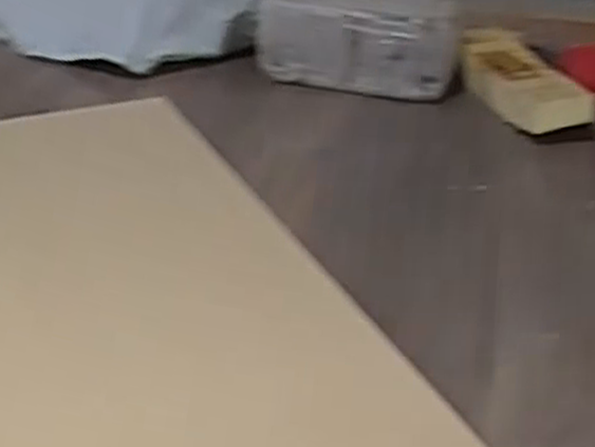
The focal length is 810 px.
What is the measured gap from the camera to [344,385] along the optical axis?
1.937ft

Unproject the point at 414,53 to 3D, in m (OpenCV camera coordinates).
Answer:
(0.135, -0.193, 0.952)

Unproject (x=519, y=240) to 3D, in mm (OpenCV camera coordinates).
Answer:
(196, 15, 714)

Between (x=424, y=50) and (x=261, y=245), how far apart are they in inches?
15.18

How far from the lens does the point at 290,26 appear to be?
3.219ft

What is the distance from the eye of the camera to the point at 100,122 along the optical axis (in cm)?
85.5

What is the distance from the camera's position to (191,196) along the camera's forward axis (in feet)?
2.51

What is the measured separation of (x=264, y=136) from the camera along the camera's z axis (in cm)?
90.0

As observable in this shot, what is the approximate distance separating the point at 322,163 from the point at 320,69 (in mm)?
252

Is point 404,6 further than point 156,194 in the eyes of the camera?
Yes

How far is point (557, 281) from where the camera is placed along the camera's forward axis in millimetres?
667

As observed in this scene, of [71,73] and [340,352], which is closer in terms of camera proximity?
[340,352]

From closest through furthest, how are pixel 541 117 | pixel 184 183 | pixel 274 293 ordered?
pixel 274 293, pixel 184 183, pixel 541 117

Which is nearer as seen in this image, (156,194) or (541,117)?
(156,194)

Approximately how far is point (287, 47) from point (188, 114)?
6.73 inches

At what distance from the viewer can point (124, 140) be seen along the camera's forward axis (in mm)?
830

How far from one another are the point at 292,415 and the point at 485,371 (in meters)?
0.15

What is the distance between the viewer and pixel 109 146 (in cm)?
82.0

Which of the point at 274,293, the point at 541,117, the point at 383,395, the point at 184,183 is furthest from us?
the point at 541,117

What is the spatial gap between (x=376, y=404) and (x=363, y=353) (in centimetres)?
3.8

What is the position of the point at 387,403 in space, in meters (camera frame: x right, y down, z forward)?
(0.064, 0.127, 0.566)

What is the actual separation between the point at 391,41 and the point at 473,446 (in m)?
0.56

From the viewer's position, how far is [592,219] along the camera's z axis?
0.75 meters
